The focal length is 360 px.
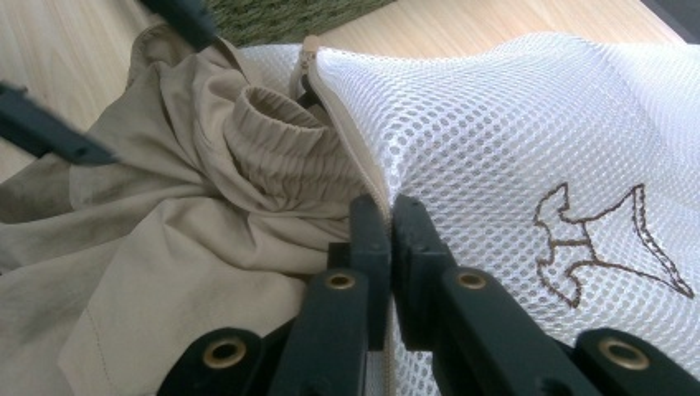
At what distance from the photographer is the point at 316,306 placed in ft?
0.206

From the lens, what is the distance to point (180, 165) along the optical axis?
0.578 feet

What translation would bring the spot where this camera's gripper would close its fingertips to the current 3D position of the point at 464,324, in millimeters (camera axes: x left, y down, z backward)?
(-10, 14, 53)

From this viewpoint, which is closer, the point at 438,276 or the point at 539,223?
the point at 438,276

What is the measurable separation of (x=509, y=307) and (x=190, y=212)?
0.149m

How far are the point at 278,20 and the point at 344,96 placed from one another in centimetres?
17.7

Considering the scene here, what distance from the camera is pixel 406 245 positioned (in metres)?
0.081

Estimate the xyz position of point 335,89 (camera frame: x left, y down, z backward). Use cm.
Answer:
(0.6, -4.5, -14.9)

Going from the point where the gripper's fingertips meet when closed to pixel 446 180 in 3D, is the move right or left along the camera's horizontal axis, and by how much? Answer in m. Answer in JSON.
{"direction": "right", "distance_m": 0.028}

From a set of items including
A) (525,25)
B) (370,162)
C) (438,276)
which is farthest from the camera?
(525,25)

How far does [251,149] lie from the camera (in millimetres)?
159

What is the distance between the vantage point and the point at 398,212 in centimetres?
9.6

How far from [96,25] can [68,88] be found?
66 mm

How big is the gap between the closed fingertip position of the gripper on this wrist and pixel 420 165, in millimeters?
27

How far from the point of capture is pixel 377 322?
0.077 metres

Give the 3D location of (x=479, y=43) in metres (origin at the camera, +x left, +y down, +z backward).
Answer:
(-0.121, -0.143, -0.331)

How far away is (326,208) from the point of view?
6.59 inches

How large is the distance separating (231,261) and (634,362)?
150mm

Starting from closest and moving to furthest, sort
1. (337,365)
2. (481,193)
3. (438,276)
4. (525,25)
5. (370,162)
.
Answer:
(337,365) < (438,276) < (370,162) < (481,193) < (525,25)

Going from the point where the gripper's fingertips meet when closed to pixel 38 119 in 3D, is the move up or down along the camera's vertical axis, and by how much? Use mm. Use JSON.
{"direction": "up", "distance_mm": 34}

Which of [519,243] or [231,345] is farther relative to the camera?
[519,243]

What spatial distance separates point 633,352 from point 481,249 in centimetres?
9.4

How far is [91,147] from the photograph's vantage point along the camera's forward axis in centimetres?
14.0

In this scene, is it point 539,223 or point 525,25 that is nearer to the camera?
point 539,223

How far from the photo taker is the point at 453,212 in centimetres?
14.0

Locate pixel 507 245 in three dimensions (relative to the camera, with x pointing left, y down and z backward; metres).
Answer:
(-0.068, 0.020, -0.155)

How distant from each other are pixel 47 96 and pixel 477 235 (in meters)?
0.328
